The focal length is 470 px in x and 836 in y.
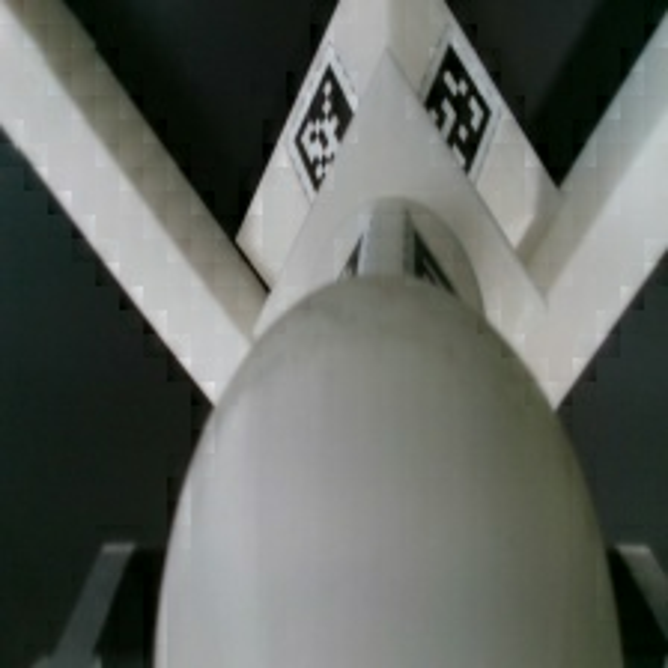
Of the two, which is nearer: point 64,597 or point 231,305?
point 231,305

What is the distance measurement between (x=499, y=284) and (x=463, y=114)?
5.0cm

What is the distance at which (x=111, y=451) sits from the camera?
22.2 centimetres

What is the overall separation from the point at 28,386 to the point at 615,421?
0.851ft

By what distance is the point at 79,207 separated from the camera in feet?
0.54

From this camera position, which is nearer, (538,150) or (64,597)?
(538,150)

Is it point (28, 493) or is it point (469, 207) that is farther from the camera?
point (28, 493)

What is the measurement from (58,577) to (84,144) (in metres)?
0.15

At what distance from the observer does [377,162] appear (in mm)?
119

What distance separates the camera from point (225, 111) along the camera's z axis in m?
0.18

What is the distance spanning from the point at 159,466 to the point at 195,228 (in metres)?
0.08

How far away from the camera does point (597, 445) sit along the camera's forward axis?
0.20m

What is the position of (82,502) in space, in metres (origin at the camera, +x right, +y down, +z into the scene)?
(-0.125, 0.048, 0.230)

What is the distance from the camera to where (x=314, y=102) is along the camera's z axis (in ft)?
0.55

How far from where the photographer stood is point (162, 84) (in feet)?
0.60

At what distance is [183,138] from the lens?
18.6 centimetres

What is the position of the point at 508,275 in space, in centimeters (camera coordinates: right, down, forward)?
(4.4, -0.8, 12.1)

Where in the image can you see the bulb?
[374, 448]
